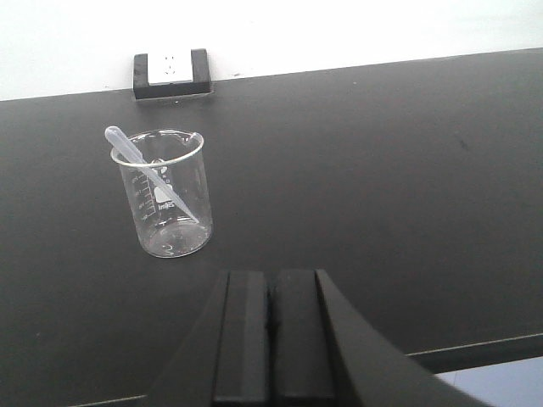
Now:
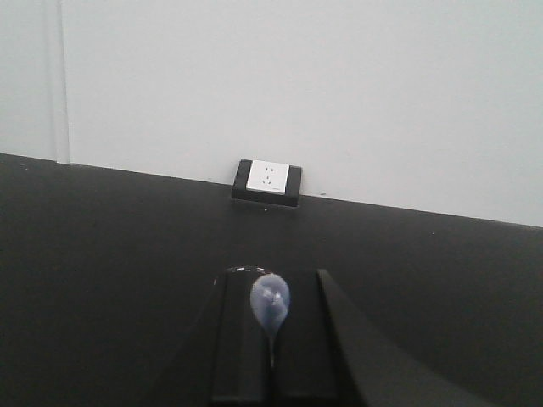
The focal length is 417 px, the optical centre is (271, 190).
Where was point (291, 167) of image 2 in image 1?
[193, 51]
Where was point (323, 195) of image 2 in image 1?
[237, 75]
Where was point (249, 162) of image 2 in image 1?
[145, 55]
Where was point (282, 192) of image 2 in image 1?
[191, 79]
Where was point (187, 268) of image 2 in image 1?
[97, 170]
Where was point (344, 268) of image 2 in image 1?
[270, 131]
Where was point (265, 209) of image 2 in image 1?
[176, 100]
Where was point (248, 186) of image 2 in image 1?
[150, 82]
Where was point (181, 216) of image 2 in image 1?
[80, 127]
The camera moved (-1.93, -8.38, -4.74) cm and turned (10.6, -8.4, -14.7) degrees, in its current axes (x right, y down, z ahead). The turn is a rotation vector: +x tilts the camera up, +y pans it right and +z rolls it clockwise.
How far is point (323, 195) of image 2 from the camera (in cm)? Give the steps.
Match in image 1: (237, 75)
Lens distortion: small
With the camera's turn undone = (237, 75) rotated by (-10.6, 8.4, 14.7) degrees = (318, 157)
Shift in y = 157 - 195 = -38 px
Pixels from centre = 157 - 190 = -33 px
Depth = (focal length * move down - pixels from centre * move ahead) / shift = (417 * (-8.38) - (-33) * (-4.74)) / (-38) = (-3494.46 - 156.42) / (-38) = -3650.88 / (-38) = 96.1 cm
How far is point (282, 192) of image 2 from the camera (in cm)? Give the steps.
Match in image 1: (191, 79)
Lens distortion: small
With the camera's turn undone = (191, 79) rotated by (-10.6, 8.4, 14.7) degrees = (274, 151)
Shift in y = 151 - 192 = -41 px
Pixels from centre = 151 - 190 = -39 px
Depth = (focal length * move down - pixels from centre * move ahead) / shift = (417 * (-8.38) - (-39) * (-4.74)) / (-41) = (-3494.46 - 184.86) / (-41) = -3679.32 / (-41) = 89.7 cm
